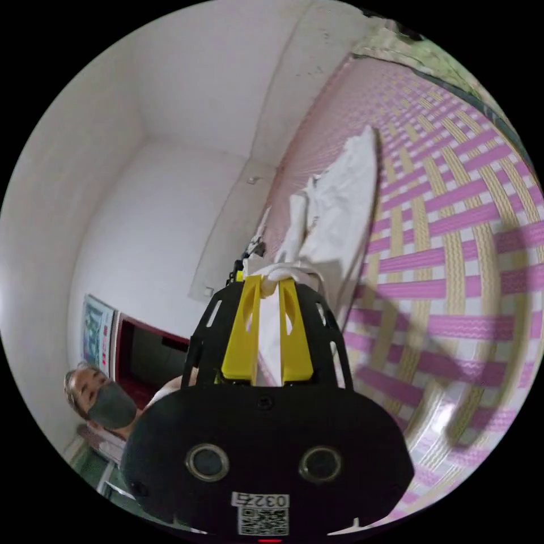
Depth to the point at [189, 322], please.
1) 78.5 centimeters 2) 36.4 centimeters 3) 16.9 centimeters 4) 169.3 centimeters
4)
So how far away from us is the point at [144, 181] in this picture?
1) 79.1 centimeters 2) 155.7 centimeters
2)
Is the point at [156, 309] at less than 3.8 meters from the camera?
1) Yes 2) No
1)
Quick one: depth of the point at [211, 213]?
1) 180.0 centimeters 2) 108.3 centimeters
1)
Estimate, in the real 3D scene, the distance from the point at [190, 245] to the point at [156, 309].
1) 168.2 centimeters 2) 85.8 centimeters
2)
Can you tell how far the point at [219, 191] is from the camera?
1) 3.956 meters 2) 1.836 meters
2)
